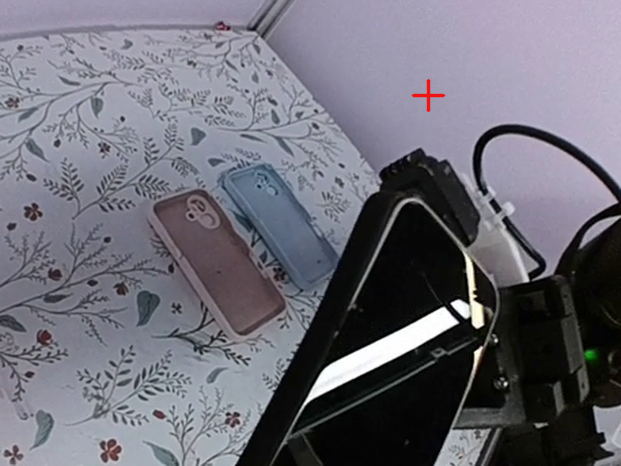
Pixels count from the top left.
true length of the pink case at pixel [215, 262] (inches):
5.9
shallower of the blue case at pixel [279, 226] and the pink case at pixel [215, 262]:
pink case
